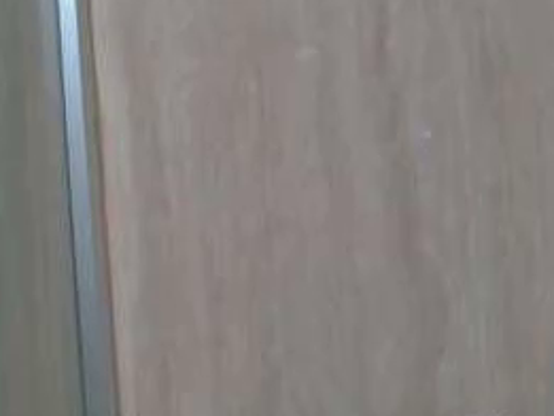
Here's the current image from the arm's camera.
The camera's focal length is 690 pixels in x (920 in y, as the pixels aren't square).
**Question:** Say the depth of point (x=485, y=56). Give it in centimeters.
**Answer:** approx. 81.8 cm

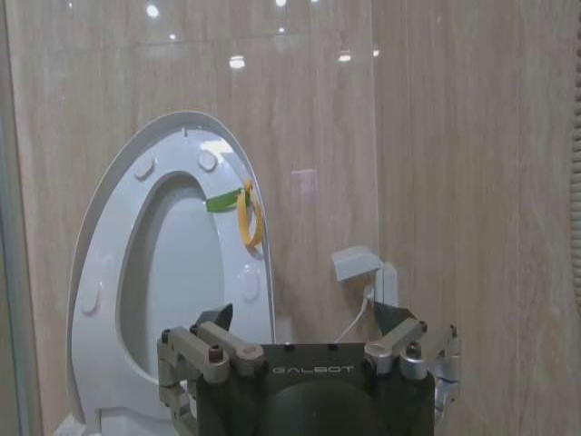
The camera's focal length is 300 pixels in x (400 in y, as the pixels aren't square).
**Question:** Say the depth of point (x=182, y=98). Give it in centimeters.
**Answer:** approx. 86.2 cm

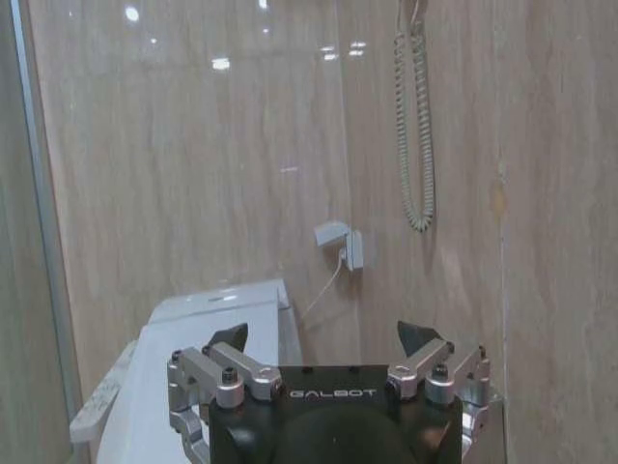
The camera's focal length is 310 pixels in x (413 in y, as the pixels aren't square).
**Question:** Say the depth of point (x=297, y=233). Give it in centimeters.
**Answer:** approx. 108.1 cm

